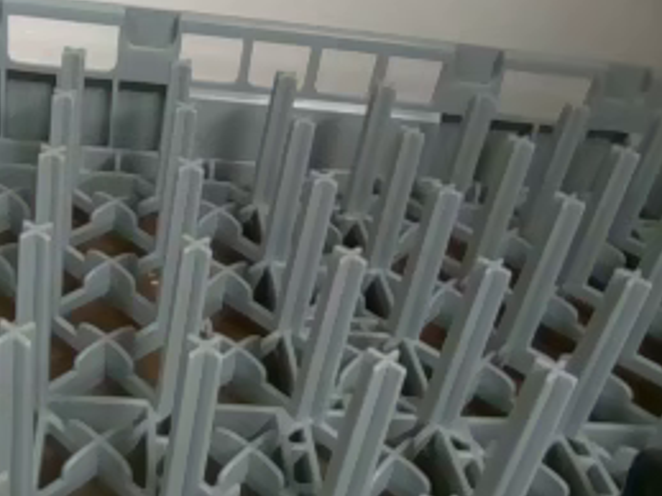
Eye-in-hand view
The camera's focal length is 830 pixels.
Is the camera more than 87 cm away from the spot at pixel x=594, y=418? Write 1 for yes and 0 for no.
0
Is the camera more than 100 cm away from the spot at pixel x=221, y=193? Write 1 for yes and 0 for no.
0
Is the camera more than 71 cm away from the spot at pixel x=471, y=72? Write 1 for yes and 0 for no.
0
Is the camera more than 20 cm away from the spot at pixel x=387, y=218? Write 1 for yes and 0 for no.
1
Is the camera more than 21 cm away from the spot at pixel x=581, y=124? Write 1 for yes and 0 for no.
1
Is the camera more than 54 cm away from the spot at pixel x=440, y=338? Write 1 for yes and 0 for no.
0
